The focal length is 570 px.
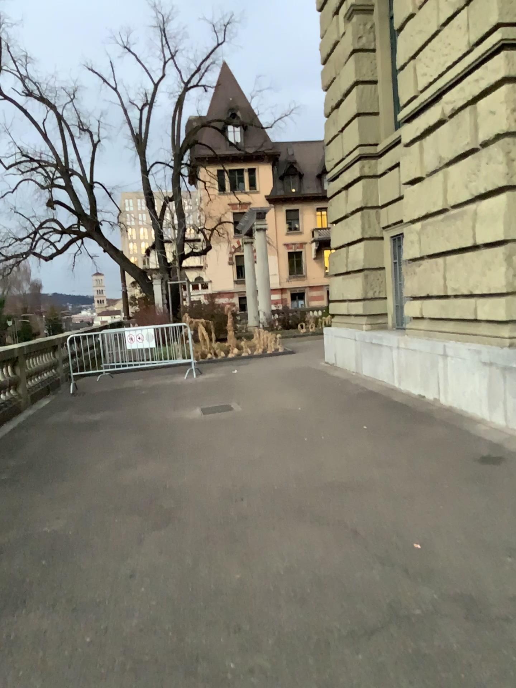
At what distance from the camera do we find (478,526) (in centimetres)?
328

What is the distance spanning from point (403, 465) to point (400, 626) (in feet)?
7.06

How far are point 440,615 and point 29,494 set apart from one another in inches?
133

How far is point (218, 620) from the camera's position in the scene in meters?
2.58

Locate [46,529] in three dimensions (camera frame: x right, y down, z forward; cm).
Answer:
(-143, 131, 386)

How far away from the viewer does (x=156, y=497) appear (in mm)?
4273

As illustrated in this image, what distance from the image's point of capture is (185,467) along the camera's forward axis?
4914 millimetres

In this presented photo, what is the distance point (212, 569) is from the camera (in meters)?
3.07

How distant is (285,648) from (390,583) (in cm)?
68

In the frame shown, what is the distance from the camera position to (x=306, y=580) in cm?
285

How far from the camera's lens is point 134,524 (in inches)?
150

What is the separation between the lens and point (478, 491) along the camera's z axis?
380cm

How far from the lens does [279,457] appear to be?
16.3 feet

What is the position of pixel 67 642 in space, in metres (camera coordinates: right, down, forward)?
(-0.85, 1.37, 2.56)

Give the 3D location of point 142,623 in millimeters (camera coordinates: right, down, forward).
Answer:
(-530, 1330, 2637)
